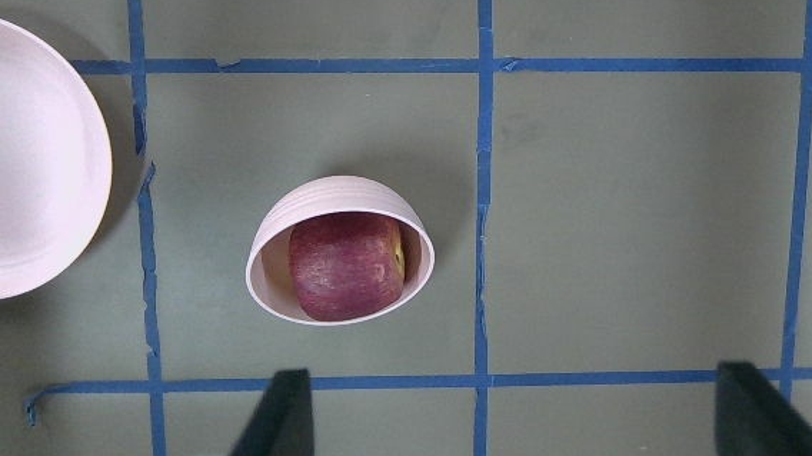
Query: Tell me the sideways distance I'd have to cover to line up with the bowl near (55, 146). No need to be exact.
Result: Left: 0.30 metres.
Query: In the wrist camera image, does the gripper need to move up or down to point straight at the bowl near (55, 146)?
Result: Up.
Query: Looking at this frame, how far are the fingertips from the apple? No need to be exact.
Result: 0.27 metres.
